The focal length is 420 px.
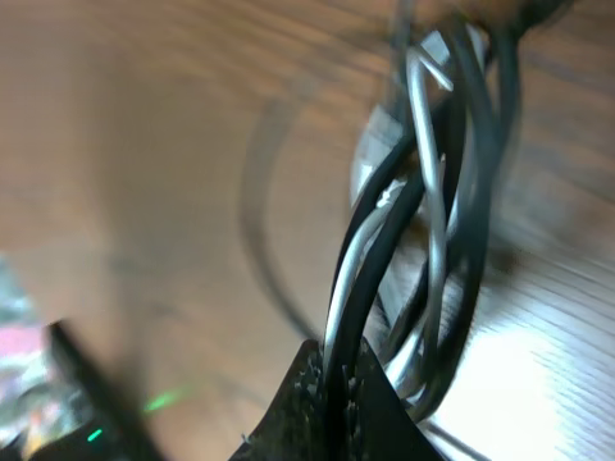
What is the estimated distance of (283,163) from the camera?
0.830ft

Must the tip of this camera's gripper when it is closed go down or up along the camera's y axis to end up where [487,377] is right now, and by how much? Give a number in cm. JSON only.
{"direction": "down", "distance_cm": 3.3}

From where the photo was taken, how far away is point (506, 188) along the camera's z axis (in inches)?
6.63

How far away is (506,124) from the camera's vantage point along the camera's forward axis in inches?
6.47

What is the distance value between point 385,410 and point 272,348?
23.4 cm

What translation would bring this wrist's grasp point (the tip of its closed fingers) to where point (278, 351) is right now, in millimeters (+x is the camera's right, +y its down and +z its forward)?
(-23, 48, 190)

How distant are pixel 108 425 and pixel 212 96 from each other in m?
0.382

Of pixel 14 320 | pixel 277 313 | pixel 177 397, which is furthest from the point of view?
pixel 14 320

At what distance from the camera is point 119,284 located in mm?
444

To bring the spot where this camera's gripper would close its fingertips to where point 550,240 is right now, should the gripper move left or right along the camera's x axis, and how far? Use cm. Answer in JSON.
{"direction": "right", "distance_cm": 9.3}

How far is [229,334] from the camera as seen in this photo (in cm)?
32.2

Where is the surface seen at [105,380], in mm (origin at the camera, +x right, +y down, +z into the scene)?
(-246, 184, 516)

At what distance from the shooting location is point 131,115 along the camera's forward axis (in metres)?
0.372

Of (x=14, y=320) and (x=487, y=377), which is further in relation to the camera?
(x=14, y=320)

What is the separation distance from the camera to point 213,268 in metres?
0.322

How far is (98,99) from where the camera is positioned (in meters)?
0.412

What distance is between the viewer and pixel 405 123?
19.3 cm

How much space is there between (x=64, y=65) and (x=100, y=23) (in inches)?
3.92

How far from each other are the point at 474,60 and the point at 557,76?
3.1cm

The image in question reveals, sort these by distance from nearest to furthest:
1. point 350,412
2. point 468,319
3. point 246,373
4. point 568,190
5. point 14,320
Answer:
point 350,412 < point 568,190 < point 468,319 < point 246,373 < point 14,320

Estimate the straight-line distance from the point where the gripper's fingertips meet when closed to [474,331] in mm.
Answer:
118

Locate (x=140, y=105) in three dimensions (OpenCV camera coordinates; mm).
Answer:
(-142, -107, 358)

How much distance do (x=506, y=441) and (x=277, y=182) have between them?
183 millimetres

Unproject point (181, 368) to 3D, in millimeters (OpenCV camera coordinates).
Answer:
(-114, 125, 383)

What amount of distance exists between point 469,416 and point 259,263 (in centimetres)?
15.6

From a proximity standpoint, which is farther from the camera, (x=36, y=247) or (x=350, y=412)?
(x=36, y=247)
